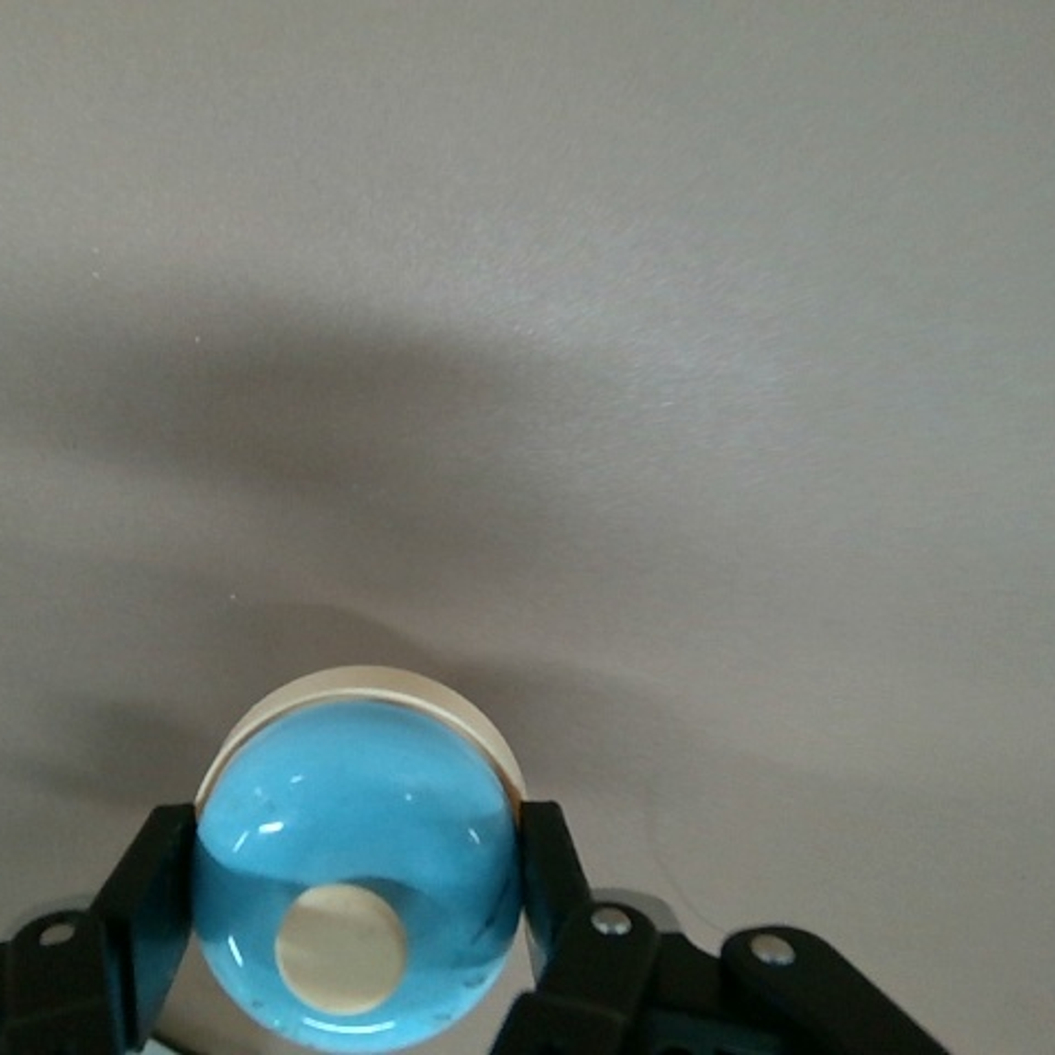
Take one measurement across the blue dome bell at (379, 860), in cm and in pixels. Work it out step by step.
Physical span ≈ 5.3 cm
Edges: (194, 857), (520, 863)
Span in pixels = √((520 - 194)² + (863 - 857)²) = 326 px
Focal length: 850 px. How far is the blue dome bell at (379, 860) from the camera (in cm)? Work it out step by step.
Depth = focal length · physical span / span in pixels = 850 · 5.3 / 326 = 13.8 cm
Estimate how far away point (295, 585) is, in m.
0.21
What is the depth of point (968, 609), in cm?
20.3
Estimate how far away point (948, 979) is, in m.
0.22
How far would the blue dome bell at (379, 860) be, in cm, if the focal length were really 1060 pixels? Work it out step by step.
Depth = focal length · physical span / span in pixels = 1060 · 5.3 / 326 = 17.2 cm
